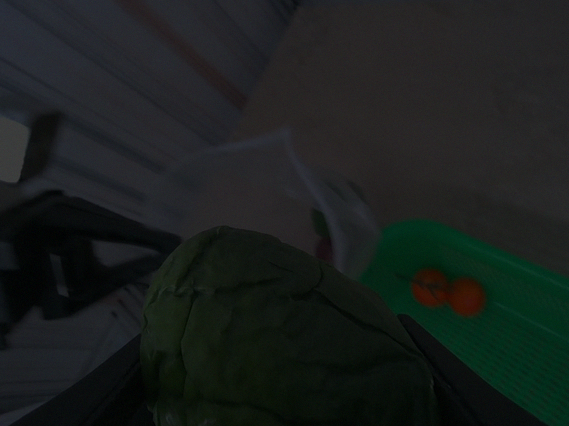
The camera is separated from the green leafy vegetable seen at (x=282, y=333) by 7.9 cm.
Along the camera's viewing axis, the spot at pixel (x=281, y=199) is 62.5 cm out.
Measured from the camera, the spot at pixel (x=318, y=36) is 71.3 cm away.
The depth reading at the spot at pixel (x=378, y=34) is 63.0 cm.
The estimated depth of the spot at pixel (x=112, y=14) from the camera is 58.7 cm.
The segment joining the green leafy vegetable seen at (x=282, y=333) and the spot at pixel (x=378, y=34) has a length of 67.0 cm.
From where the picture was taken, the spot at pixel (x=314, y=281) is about 9.1 cm away.
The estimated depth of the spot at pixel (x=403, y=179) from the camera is 51.5 cm.
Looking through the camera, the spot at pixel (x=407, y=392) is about 7.6 cm away.
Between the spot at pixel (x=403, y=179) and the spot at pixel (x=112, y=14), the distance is 54.4 cm.
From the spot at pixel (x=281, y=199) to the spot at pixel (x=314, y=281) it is 53.5 cm.
